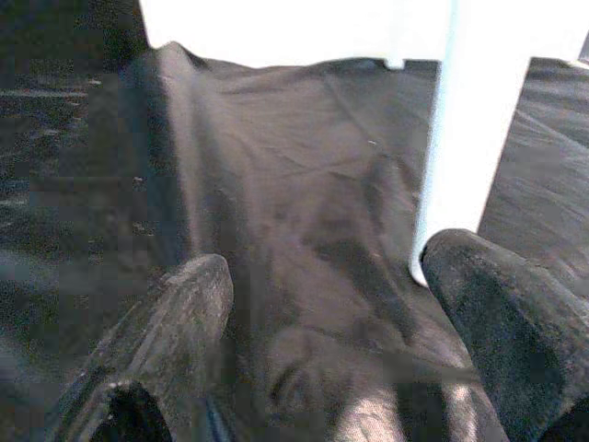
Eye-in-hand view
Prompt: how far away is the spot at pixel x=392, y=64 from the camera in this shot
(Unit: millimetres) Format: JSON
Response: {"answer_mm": 576}

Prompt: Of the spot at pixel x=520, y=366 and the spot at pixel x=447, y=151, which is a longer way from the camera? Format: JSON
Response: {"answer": "spot at pixel x=447, y=151"}

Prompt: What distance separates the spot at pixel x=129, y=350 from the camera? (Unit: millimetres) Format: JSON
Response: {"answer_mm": 63}

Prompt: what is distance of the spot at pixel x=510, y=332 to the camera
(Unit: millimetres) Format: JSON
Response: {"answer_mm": 68}

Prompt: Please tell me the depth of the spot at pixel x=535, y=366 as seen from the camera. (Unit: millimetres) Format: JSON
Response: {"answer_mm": 62}

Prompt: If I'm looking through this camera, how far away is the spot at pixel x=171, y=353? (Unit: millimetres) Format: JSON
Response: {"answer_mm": 65}

